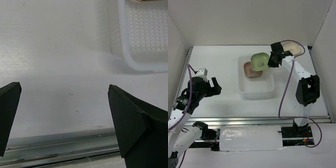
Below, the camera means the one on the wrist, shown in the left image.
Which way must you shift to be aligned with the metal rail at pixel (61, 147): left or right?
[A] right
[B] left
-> [B]
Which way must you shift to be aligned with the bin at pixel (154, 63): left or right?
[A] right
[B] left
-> [A]
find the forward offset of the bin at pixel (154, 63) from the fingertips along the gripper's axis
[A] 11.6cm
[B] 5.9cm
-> [A]
